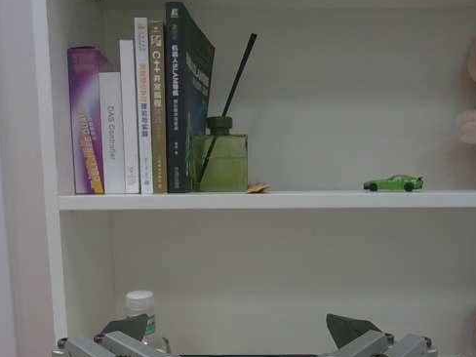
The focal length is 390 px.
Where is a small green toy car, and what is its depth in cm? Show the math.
Pixel: (408, 183)
Endpoints: (364, 183), (422, 183)
Size in the image = 422 - 364 = 58 px
Actual size ~ 8.1 cm
Depth = focal length * actual size / size in the image = 390 * 8.1 / 58 = 54.5 cm
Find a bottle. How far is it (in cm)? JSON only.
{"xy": [143, 297], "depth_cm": 54.1}
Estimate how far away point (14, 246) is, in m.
0.76
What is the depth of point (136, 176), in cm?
54.5
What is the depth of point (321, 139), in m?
0.72
